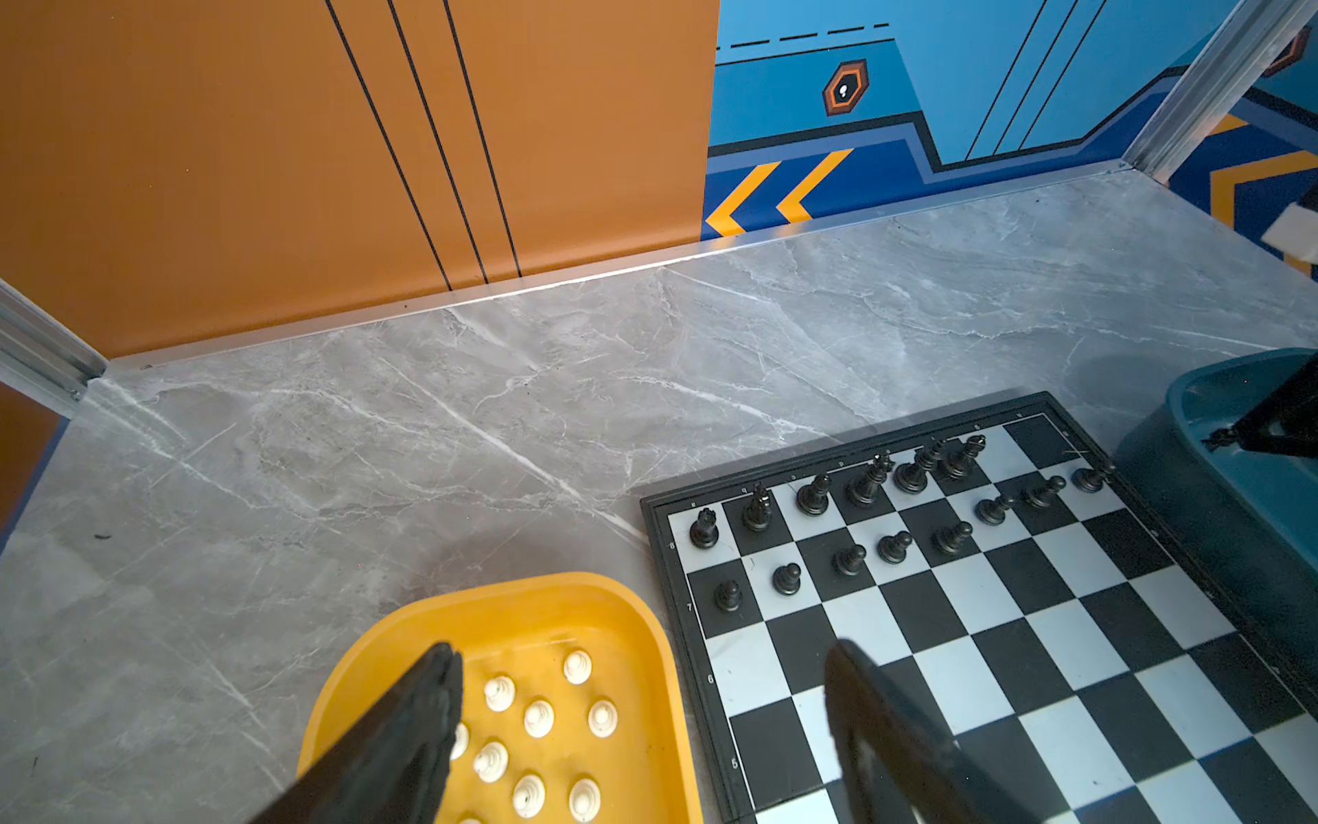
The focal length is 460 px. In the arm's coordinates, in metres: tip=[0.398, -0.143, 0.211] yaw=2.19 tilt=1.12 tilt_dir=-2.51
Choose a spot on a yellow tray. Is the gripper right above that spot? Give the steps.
Yellow tray: pixel (515, 627)
Where the gripper would land: (642, 743)
Offset right in the picture ≈ -0.071 m
Offset up in the picture ≈ 0.050 m
Picture right, in the arm's axes = (cos(yaw), sin(yaw)) = (cos(2.19), sin(2.19)) = (-0.580, 0.814)
Picture up, in the arm's axes = (-sin(yaw), cos(yaw)) = (-0.814, -0.580)
Move = offset right × picture right + offset up × picture up = -0.071 × (-0.580, 0.814) + 0.050 × (-0.814, -0.580) = (0.000, -0.087) m
New position = tip + move = (0.398, -0.143) + (0.000, -0.087) = (0.398, -0.230) m
Length of the move = √(0.000² + (-0.087)²) = 0.087 m
Lined up (within 0.02 m)? 0.087 ≥ 0.02, so no
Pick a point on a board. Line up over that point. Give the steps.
Board: pixel (1068, 647)
Where the gripper would land: (642, 743)
Offset right in the picture ≈ 0.233 m
Offset up in the picture ≈ 0.037 m
Picture right, in the arm's axes = (cos(yaw), sin(yaw)) = (cos(2.19), sin(2.19)) = (-0.580, 0.814)
Picture up, in the arm's axes = (-sin(yaw), cos(yaw)) = (-0.814, -0.580)
Move = offset right × picture right + offset up × picture up = 0.233 × (-0.580, 0.814) + 0.037 × (-0.814, -0.580) = (-0.165, 0.168) m
New position = tip + move = (0.398, -0.143) + (-0.165, 0.168) = (0.233, 0.025) m
Length of the move = √((-0.165)² + 0.168²) = 0.235 m
Lined up before the move (within 0.02 m)? 0.235 ≥ 0.02, so no
